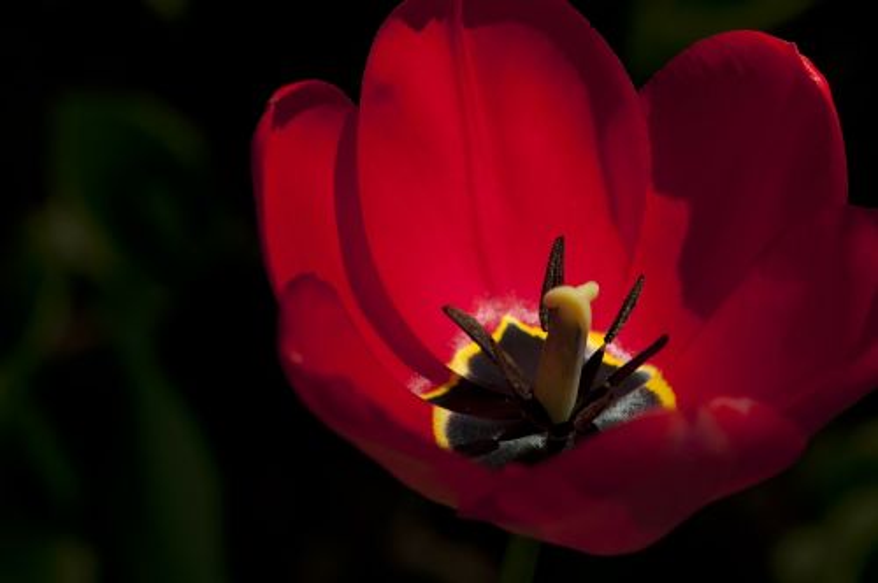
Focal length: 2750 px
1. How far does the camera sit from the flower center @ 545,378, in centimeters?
Close to 34.6 centimeters.
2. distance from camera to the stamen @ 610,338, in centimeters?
Estimated at 35.7 centimeters.
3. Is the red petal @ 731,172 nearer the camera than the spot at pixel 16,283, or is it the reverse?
That's the red petal @ 731,172.
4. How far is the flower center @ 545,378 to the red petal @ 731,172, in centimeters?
About 3.8 centimeters apart.
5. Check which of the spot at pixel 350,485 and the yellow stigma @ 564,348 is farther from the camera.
Looks like the spot at pixel 350,485.
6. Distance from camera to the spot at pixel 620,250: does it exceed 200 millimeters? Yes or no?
Yes
